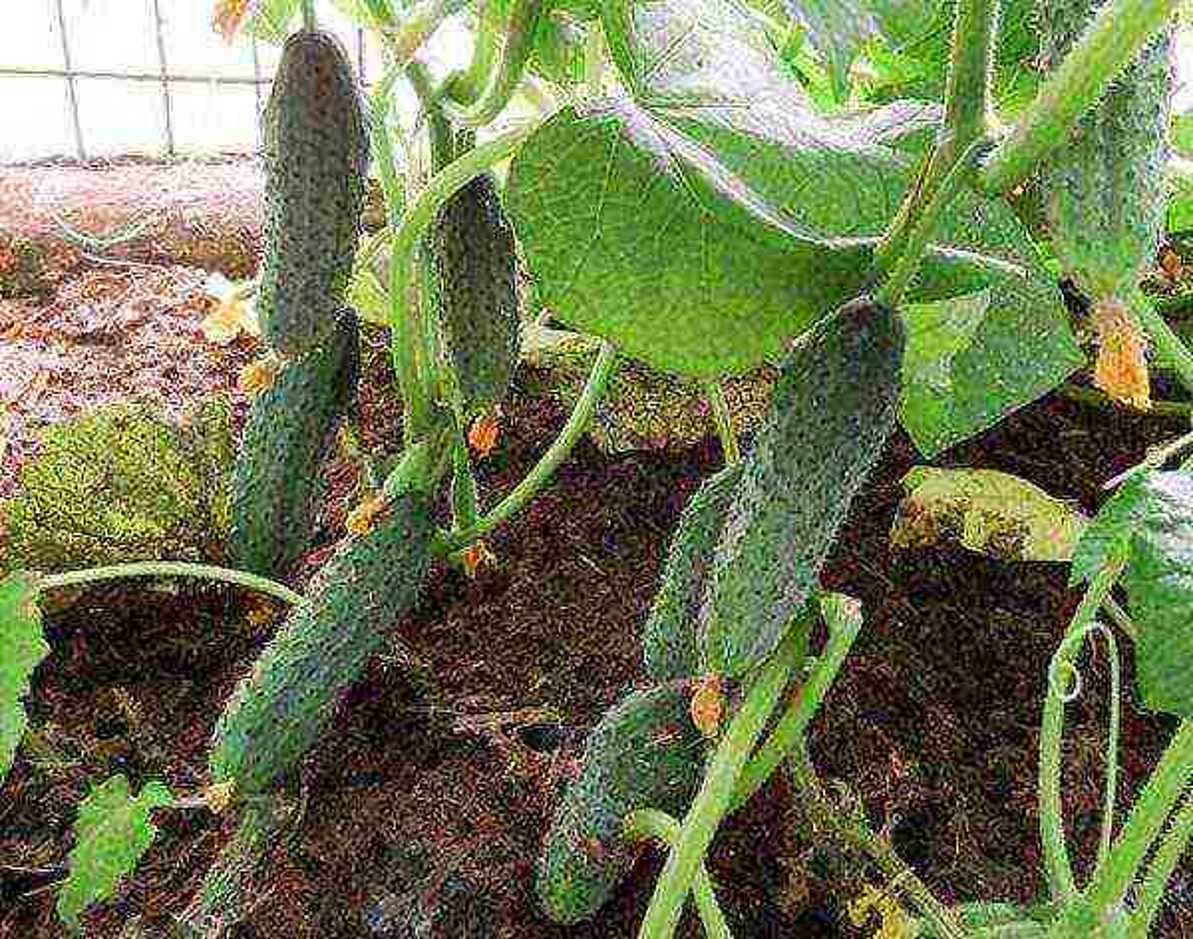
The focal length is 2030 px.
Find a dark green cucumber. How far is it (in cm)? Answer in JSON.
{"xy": [802, 482], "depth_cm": 56.6}
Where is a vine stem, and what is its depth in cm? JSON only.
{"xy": [1054, 739], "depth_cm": 65.4}
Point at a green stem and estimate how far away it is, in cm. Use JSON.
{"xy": [398, 285], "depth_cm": 66.3}
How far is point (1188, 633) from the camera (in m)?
0.55
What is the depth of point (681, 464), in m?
0.84
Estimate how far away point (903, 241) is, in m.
0.58
